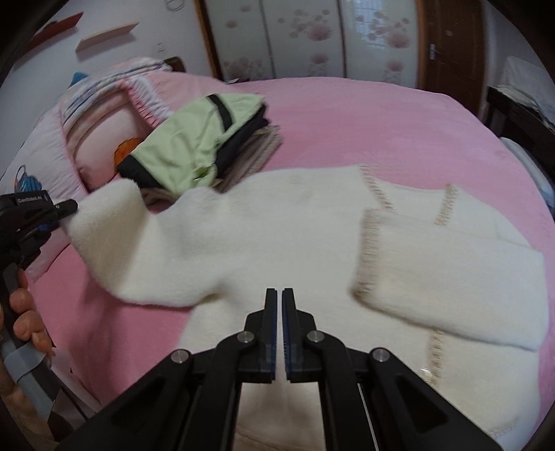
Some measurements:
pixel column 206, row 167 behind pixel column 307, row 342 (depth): 254 millimetres
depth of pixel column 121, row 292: 251 millimetres
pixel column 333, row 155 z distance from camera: 423 millimetres
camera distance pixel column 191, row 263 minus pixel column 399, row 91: -559 millimetres
